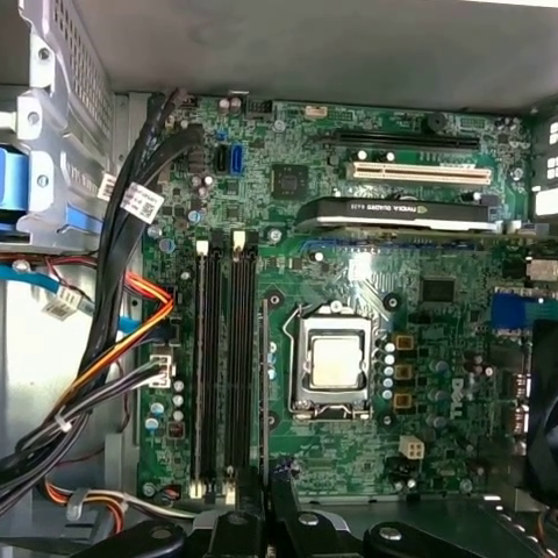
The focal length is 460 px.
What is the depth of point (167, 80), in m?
0.258
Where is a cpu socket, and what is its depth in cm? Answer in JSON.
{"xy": [331, 343], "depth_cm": 28.0}
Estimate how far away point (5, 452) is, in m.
0.292
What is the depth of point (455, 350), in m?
0.293
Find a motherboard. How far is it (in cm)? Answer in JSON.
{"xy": [373, 409], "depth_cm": 29.0}
